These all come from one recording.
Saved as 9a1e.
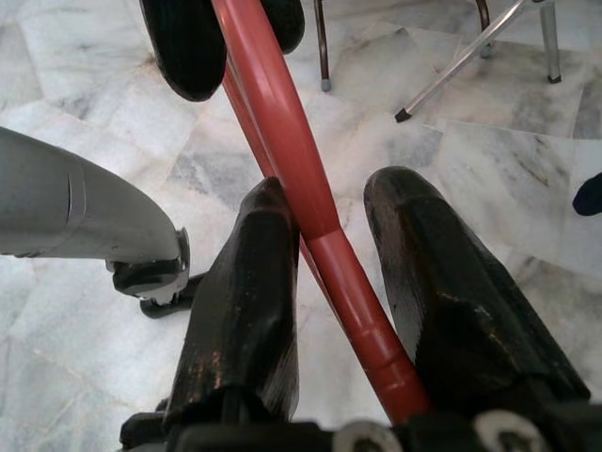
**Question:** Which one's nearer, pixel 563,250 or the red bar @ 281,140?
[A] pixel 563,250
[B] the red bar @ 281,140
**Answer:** [B]

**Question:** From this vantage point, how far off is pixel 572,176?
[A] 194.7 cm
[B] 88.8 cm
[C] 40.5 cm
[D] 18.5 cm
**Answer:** [B]

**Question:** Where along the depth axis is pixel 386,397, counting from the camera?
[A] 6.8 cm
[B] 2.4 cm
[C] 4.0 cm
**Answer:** [A]

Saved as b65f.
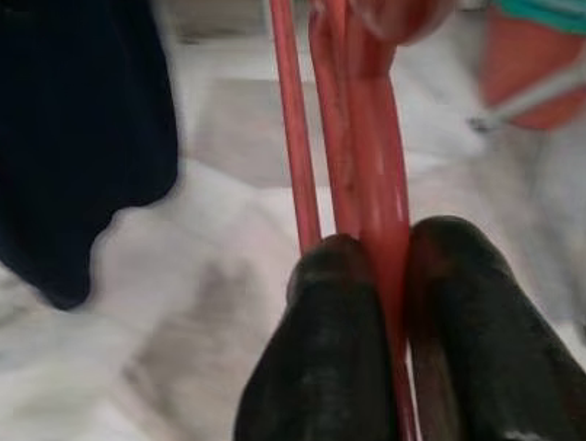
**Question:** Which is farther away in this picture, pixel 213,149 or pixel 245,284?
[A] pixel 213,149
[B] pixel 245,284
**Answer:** [A]

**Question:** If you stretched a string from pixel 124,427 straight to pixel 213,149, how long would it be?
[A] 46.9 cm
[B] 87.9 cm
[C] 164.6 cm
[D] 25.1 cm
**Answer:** [A]

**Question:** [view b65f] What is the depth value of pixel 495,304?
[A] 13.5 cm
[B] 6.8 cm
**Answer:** [B]

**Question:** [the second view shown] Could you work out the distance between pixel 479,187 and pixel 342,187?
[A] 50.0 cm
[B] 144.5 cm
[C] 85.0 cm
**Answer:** [C]

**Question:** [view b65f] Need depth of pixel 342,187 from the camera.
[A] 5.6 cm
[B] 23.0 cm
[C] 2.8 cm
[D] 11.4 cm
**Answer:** [D]

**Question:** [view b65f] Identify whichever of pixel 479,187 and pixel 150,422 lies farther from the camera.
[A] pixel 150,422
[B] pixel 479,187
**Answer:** [B]

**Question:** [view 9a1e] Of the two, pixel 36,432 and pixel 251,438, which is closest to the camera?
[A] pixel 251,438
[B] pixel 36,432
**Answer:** [A]

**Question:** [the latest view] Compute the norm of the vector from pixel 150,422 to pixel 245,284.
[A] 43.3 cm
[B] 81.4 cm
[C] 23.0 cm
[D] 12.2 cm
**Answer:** [C]

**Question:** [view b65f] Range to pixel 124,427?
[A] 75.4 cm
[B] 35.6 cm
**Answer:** [A]

